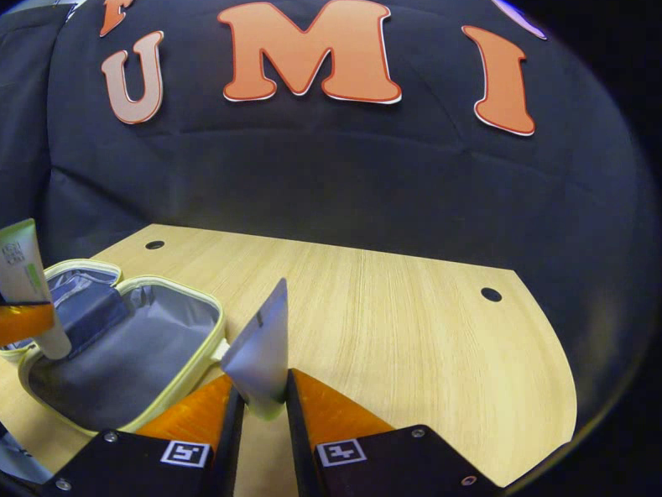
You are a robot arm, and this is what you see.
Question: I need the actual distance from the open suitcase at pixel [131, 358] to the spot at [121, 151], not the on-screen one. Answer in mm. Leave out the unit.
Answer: 710

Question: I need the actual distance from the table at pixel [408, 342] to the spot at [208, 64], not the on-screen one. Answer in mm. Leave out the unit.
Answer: 755

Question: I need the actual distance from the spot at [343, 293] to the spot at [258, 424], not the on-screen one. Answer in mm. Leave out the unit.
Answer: 318

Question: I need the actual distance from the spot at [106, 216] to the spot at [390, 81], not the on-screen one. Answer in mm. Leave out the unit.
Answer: 991

